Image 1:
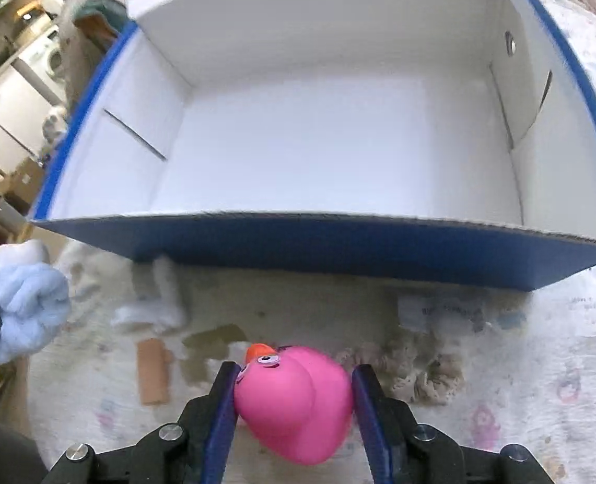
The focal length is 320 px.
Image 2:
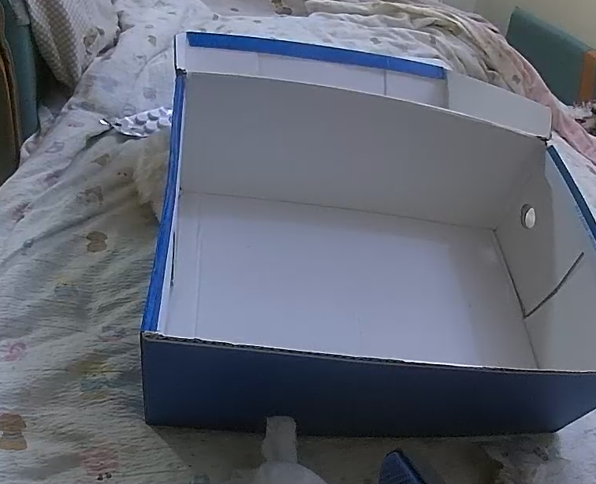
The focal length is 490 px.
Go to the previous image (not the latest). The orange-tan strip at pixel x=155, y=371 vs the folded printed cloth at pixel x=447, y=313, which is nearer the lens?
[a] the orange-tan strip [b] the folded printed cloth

[b] the folded printed cloth

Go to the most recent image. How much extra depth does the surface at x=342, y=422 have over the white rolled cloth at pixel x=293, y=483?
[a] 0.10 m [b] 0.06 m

[b] 0.06 m

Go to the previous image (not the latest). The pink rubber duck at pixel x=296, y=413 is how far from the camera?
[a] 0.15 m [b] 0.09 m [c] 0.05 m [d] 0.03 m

[b] 0.09 m

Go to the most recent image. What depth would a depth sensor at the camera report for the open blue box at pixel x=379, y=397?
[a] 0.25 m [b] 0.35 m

[a] 0.25 m

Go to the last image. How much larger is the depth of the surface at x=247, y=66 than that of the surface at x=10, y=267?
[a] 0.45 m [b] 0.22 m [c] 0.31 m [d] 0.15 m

[b] 0.22 m

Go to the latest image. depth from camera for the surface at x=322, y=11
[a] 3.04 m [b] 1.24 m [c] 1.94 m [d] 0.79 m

[b] 1.24 m

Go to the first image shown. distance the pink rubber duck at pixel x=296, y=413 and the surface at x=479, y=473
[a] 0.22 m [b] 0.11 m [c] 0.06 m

[c] 0.06 m

